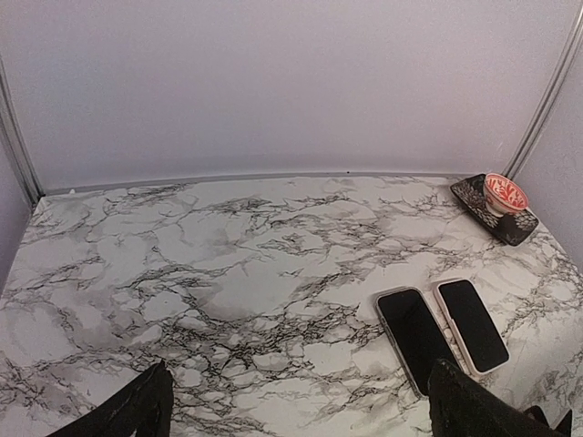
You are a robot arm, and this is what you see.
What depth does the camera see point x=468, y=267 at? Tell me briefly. Maybe 46.5 centimetres.
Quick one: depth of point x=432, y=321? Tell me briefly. About 36.8 centimetres.
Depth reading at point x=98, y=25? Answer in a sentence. I'd say 32.0 centimetres.
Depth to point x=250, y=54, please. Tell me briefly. 42.3 centimetres.
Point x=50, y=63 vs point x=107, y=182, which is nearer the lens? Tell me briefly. Point x=50, y=63, by the look of it.
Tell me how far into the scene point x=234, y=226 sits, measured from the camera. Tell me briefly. 45.7 centimetres, roughly.
